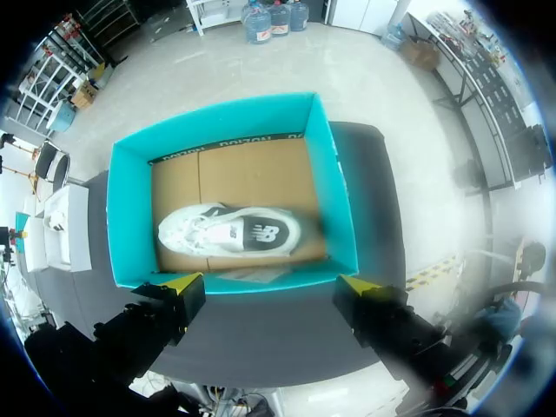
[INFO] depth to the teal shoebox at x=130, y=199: 31 centimeters.
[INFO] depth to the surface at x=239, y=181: 39 centimeters.
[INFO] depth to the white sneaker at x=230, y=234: 29 centimeters.
